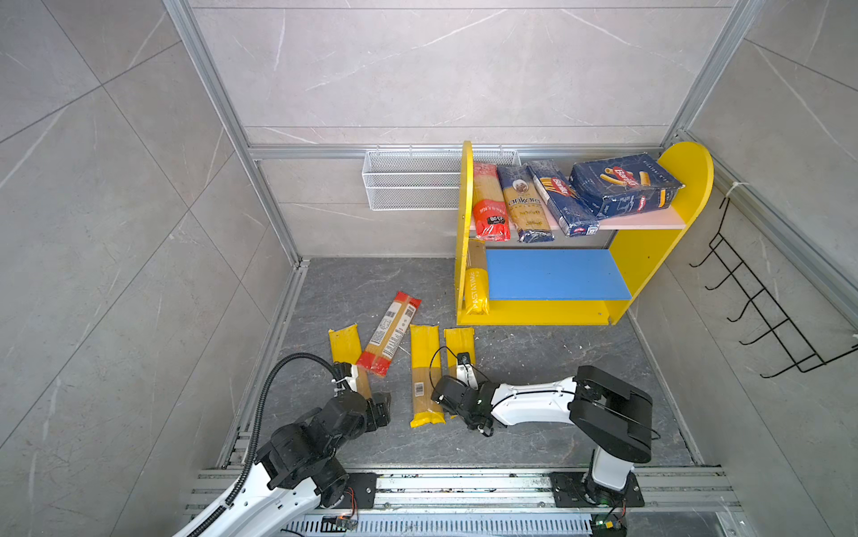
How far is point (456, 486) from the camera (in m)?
0.765
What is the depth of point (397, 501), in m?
0.742
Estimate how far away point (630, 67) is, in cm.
79.0
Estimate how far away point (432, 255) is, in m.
1.244
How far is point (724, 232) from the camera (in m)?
0.774
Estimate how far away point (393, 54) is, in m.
0.759
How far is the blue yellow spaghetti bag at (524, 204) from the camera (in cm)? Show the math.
Edges: (507, 209), (540, 198)
True span ~ 8.2 cm
Apparent span = sqrt((540 - 507)**2 + (209 - 198)**2) = 35 px
Focal length ~ 330 px
Distance from the camera = focal length * true span / apparent span = 330 * 8.2 / 35 = 77.3 cm
